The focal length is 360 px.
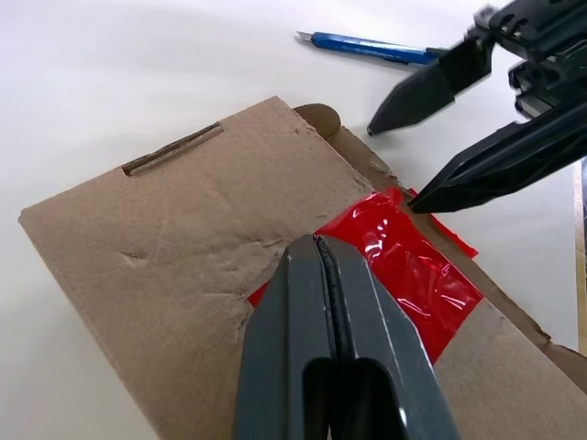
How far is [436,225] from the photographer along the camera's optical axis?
0.492ft

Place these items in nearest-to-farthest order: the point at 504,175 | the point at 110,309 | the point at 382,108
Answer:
1. the point at 110,309
2. the point at 504,175
3. the point at 382,108

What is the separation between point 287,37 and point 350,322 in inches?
8.15

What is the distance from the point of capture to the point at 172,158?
0.118 metres

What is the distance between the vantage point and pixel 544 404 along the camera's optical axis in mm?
95

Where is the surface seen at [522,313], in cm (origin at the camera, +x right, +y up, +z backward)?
(9.0, -3.6, -14.0)

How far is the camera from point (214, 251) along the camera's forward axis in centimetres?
10.1

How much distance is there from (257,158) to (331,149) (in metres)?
0.026

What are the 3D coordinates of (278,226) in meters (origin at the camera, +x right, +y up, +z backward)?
(-0.005, -0.002, -0.110)

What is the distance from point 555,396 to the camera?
0.316 feet

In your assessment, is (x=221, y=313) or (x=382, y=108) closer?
(x=221, y=313)

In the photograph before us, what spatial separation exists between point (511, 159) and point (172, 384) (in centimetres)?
12.6

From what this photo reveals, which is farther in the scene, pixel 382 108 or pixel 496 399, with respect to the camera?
pixel 382 108

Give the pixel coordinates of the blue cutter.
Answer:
[367, 46]

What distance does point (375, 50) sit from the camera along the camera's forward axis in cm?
22.3

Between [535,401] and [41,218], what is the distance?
0.141 metres

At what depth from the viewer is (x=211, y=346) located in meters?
0.085

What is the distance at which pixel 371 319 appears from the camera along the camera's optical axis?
62mm

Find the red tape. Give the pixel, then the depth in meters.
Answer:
[404, 266], 0.107 meters
